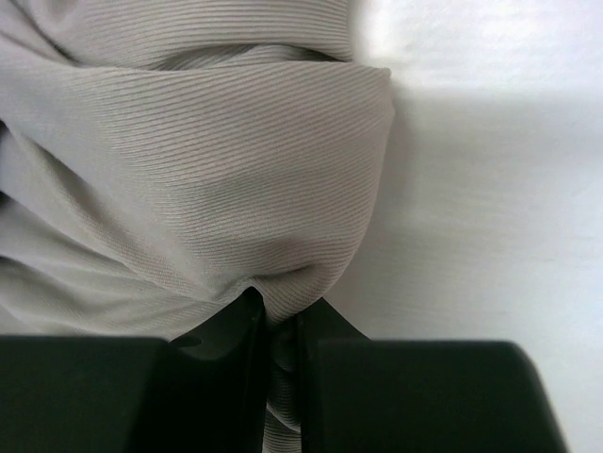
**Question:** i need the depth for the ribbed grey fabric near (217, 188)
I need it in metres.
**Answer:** The distance from the camera to the ribbed grey fabric near (217, 188) is 0.106 m.

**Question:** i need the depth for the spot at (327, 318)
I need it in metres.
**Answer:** The distance from the camera to the spot at (327, 318) is 0.091 m.

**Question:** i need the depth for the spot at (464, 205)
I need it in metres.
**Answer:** The distance from the camera to the spot at (464, 205) is 0.124 m.

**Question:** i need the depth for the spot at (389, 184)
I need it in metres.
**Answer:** The distance from the camera to the spot at (389, 184) is 0.128 m.

